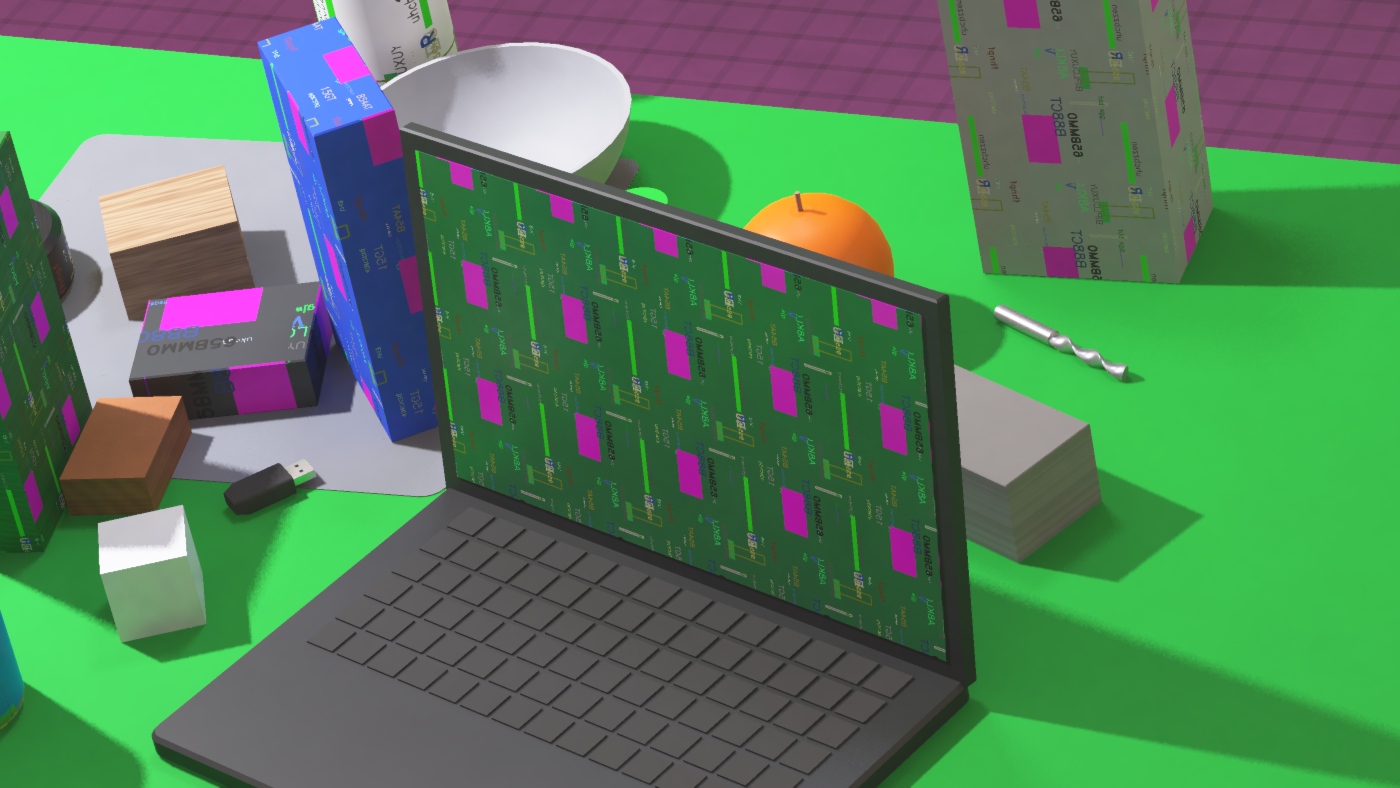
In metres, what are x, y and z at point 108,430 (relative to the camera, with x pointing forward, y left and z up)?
(2.401, 0.283, -0.017)

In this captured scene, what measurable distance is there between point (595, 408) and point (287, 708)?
191 millimetres

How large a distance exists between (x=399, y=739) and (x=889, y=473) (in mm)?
250

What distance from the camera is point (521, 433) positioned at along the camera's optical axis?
2.277m

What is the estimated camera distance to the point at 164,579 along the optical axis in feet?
7.484

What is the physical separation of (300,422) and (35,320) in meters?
0.141

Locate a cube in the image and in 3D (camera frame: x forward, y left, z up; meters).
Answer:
[151, 573], at (2.278, 0.249, -0.082)

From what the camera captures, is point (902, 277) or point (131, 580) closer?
point (131, 580)

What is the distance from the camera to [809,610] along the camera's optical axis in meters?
2.196

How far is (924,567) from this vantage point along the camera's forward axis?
2.132 metres

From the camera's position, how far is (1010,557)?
87.87 inches

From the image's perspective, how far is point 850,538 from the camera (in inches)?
84.89

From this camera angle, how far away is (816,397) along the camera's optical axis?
2131 millimetres

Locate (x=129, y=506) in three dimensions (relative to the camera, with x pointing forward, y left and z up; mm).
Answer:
(2376, 270, -53)

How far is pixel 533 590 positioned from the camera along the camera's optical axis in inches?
88.74

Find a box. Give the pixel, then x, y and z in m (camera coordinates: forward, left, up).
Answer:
(235,350), at (2.427, 0.225, 0.021)

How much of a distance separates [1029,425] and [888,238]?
0.246 meters

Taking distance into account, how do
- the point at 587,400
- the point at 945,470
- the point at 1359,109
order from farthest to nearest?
1. the point at 1359,109
2. the point at 587,400
3. the point at 945,470

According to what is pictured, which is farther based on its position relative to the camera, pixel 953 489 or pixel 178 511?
pixel 178 511
